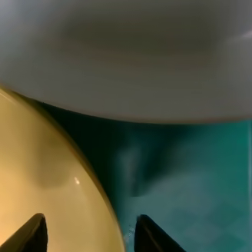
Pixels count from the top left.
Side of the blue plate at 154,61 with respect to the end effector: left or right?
Right
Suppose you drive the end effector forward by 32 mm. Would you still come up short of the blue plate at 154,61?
No
